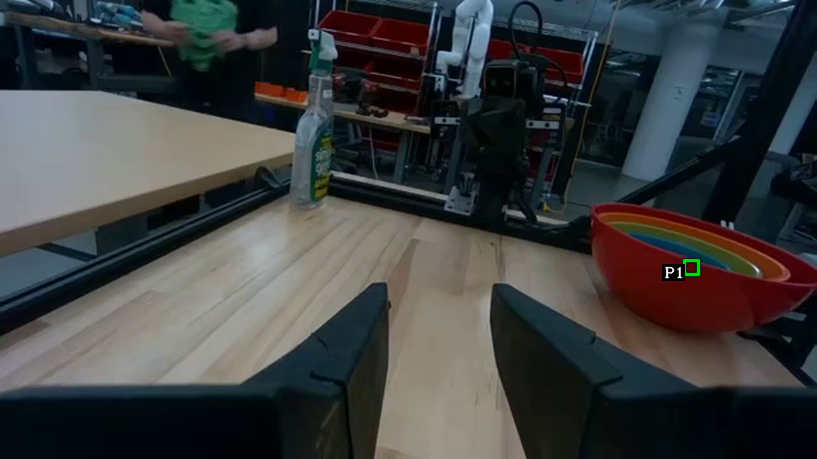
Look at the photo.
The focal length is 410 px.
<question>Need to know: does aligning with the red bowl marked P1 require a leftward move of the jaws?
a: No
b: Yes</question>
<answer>a</answer>
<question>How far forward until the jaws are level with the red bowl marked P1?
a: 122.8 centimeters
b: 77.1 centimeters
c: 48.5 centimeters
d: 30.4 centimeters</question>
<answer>d</answer>
